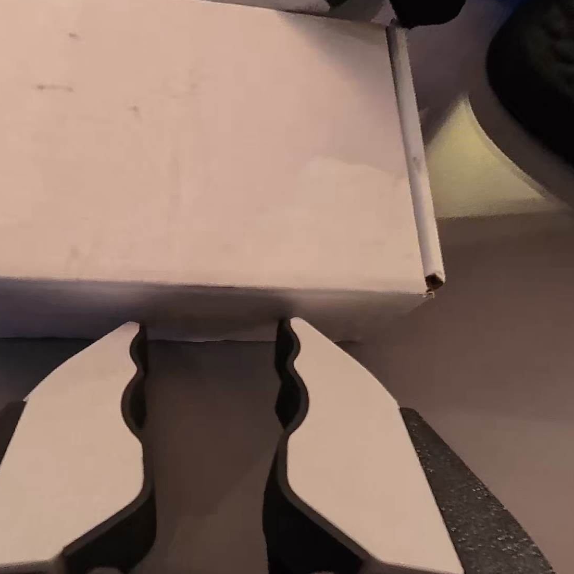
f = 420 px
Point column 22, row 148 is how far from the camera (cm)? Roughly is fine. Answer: ~11 cm
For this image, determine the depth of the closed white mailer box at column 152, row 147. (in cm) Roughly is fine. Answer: ~13 cm
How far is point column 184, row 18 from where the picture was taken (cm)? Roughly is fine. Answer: ~15 cm
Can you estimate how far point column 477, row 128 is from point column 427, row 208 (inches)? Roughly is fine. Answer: ~5 in
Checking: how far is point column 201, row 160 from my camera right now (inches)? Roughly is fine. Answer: ~5 in
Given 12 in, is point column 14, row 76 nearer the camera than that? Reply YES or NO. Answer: YES
